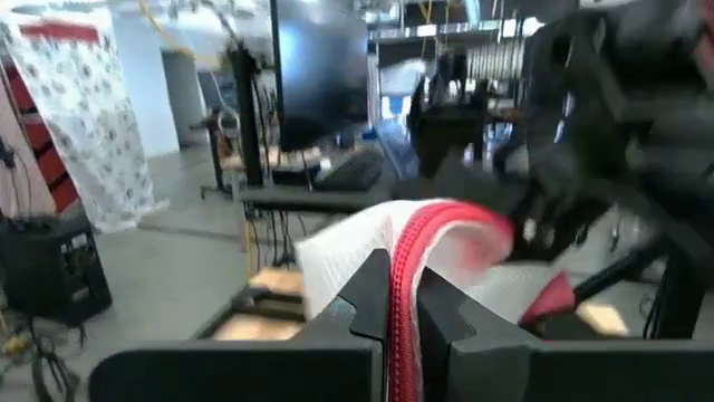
Identify whichever of the spot at pixel (464, 318) and the spot at pixel (260, 77) lies farther from the camera.
A: the spot at pixel (260, 77)
B: the spot at pixel (464, 318)
A: the spot at pixel (260, 77)
depth of the spot at pixel (81, 156)
A: 5.91 m
B: 3.21 m
C: 1.75 m
B: 3.21 m
Compute the depth of the spot at pixel (162, 243) in camera coordinates.
A: 3.22 m
B: 1.95 m
A: 3.22 m
So how far is the spot at pixel (137, 312) from the spot at pixel (260, 77)?
A: 3.41 m
B: 1.95 m
C: 5.97 m
B: 1.95 m
The spot at pixel (137, 312) vs the spot at pixel (60, 59): is the first one nearer the camera?
A: No
B: Yes
B: Yes
Could you tell me how far apart the spot at pixel (338, 323) and the spot at pixel (464, 318) really are in metres?
0.02 m
Measure the spot at pixel (60, 59) to the spot at pixel (162, 243), straight line.
A: 1.73 m
B: 0.44 m
C: 0.87 m
D: 0.22 m
A: 1.73 m
What depth does the camera see the spot at pixel (338, 323) at?
A: 0.06 m
B: 0.03 m
A: 0.06 m
